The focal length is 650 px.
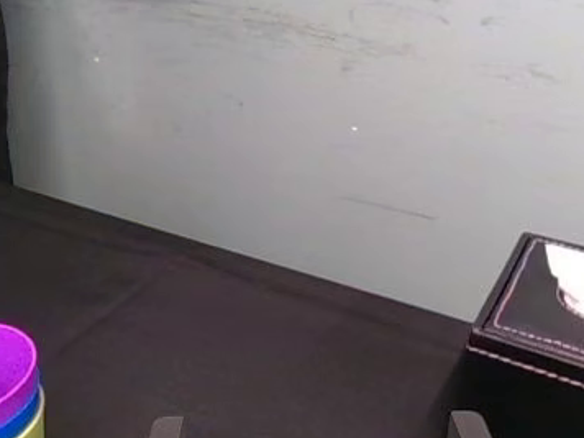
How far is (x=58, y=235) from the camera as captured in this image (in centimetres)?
58.3

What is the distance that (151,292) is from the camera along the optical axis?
1.660ft

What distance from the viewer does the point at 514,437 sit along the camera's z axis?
1.074 ft

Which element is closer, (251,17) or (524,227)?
(524,227)

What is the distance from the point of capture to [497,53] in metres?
0.65

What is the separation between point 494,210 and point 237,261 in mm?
318

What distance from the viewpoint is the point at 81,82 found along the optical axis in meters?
0.94

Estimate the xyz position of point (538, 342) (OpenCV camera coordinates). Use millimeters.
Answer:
(118, 59, 311)

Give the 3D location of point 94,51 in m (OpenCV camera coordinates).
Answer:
(-0.281, -0.237, 0.911)

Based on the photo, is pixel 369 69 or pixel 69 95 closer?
pixel 369 69

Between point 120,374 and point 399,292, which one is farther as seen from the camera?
point 399,292

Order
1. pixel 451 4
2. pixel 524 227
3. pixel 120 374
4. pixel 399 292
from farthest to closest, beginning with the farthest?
pixel 399 292 → pixel 524 227 → pixel 451 4 → pixel 120 374

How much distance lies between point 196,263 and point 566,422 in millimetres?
325

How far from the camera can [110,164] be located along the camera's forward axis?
97.7 centimetres

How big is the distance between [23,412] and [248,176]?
620 millimetres

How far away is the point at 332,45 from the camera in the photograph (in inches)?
28.99

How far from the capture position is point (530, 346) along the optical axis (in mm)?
307

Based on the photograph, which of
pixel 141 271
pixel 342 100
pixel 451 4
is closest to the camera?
pixel 141 271

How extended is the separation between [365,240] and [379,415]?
42.7 centimetres

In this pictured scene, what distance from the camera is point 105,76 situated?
0.92 m

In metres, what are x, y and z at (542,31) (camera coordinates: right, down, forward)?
(0.239, -0.179, 0.625)

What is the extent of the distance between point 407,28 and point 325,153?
17.8 cm

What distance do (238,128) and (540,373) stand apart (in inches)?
23.53
